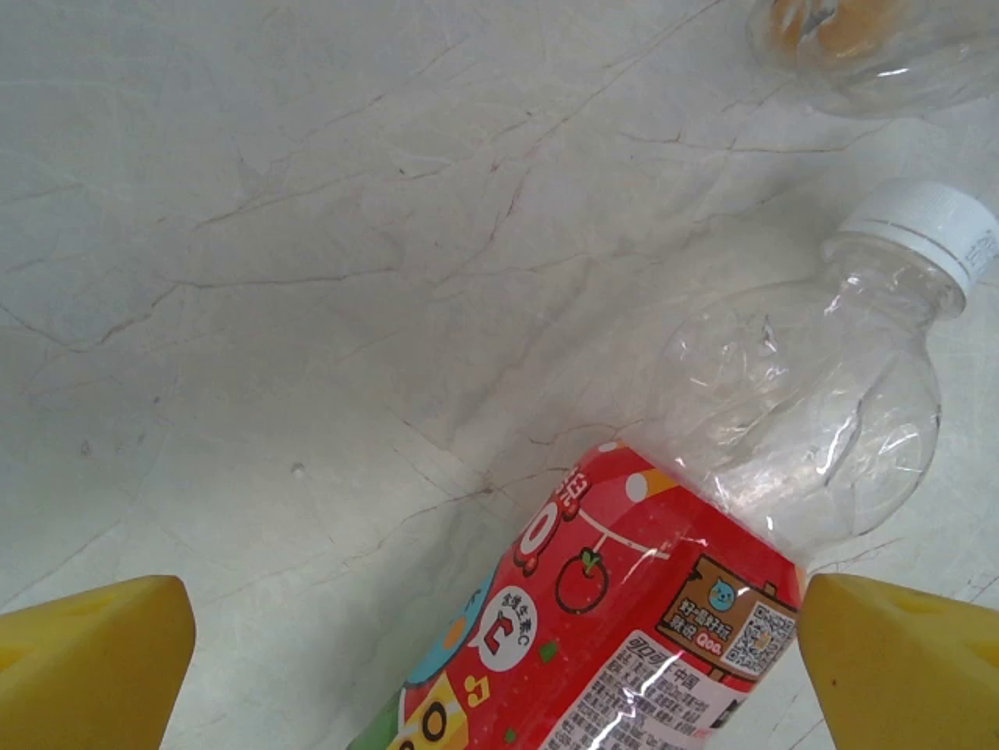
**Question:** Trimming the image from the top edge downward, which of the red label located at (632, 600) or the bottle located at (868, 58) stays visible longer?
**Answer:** the red label

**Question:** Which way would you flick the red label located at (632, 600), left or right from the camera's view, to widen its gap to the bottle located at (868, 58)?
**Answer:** left

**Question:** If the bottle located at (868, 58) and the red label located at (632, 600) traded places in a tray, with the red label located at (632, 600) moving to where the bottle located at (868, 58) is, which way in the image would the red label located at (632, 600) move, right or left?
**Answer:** right

